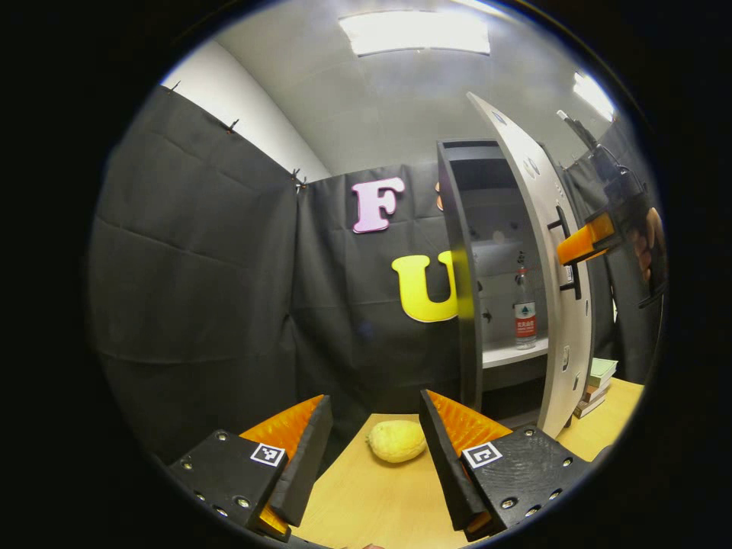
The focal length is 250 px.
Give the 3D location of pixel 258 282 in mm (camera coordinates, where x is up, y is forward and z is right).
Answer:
(-39, 1003, -478)

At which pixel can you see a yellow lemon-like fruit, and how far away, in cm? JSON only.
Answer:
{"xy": [396, 441], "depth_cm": 49.5}

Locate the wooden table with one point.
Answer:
(377, 503)

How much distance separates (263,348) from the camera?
0.917 metres

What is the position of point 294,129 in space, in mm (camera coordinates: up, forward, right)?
(1819, 2130, -803)

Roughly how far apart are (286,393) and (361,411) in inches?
13.96

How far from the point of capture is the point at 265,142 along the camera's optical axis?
64.18 inches

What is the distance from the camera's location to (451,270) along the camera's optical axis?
978 mm

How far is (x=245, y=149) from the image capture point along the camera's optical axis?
1.015 meters

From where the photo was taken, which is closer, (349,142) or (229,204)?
(229,204)

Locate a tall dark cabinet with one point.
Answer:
(462,267)

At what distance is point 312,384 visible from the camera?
98.8 cm

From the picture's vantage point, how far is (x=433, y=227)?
3.517ft

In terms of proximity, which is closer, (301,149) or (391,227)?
(391,227)

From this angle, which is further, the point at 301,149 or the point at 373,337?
the point at 301,149

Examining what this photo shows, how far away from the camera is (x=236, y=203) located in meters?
0.951

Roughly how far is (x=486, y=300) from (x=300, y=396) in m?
0.948

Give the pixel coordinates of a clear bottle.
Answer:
(523,311)

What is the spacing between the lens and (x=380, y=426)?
59.1 cm

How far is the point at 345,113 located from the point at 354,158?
80.1 centimetres

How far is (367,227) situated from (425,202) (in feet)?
1.054
